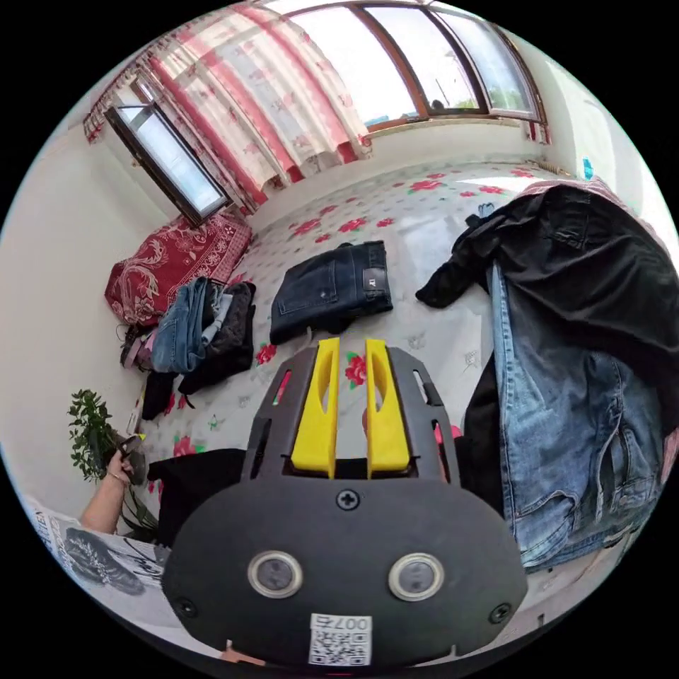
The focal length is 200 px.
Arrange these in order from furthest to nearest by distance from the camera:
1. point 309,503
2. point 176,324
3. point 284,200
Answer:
point 284,200
point 176,324
point 309,503

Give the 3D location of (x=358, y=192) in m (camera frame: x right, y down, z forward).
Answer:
(0.130, -1.096, 1.157)

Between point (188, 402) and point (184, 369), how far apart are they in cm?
24.8

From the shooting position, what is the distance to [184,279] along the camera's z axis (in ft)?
3.003

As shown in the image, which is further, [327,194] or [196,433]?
[327,194]

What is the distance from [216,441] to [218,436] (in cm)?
1.8

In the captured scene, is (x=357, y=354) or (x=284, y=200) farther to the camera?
(x=284, y=200)

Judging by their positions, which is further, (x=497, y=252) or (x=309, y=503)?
(x=497, y=252)

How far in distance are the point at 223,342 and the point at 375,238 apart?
0.677m

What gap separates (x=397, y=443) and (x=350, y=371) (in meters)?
0.375

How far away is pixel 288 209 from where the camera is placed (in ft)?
4.401

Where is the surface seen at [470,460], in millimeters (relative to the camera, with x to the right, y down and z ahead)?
(201, 174, 236)

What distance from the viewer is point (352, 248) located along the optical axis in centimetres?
54.9

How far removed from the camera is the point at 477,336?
0.355 meters

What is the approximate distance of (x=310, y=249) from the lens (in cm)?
89.0

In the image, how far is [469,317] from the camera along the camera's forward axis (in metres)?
0.383

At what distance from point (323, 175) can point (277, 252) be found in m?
0.748

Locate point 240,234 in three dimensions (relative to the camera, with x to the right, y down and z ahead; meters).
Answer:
(-0.811, -0.911, 1.337)

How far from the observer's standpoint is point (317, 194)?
1.261 metres

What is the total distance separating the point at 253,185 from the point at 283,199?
0.262m

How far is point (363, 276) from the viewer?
1.654 ft

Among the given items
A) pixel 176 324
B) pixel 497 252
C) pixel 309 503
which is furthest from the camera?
pixel 176 324

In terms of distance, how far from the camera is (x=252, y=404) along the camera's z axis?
0.505 metres
